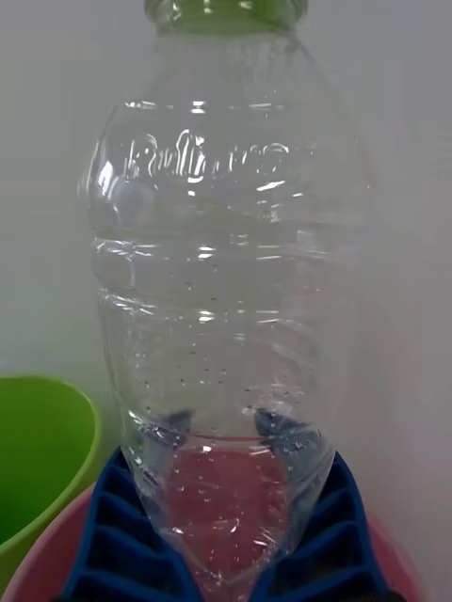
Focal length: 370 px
Prompt: I need the actual distance from the spot at x=39, y=351 to the spot at x=50, y=149, not the on-screen one.
Response: Around 19.2 cm, point to point.

Prompt: Distance from the spot at x=62, y=26 to the spot at x=37, y=560?
Response: Best guess: 33.0 cm.

Prompt: Based on this photo, what's the distance between the spot at x=18, y=340 and the spot at x=30, y=32?
Response: Around 26.7 cm.

Prompt: how far away is the spot at x=18, y=340 from the camera in this shot
Response: That's 37.3 cm.

Prompt: depth check: the spot at x=50, y=149 vs the spot at x=28, y=579, which is farther
Response: The more distant is the spot at x=50, y=149.

Prompt: Where along the depth axis is the spot at x=30, y=32, counting from the camera?
Response: Estimated at 27.1 cm.

Prompt: What's the camera depth reading for the spot at x=62, y=26?
Response: It's roughly 26.3 cm from the lens.

Prompt: Next: the spot at x=39, y=351 or the spot at x=37, y=560, which is closer to the camera?
Response: That's the spot at x=37, y=560.

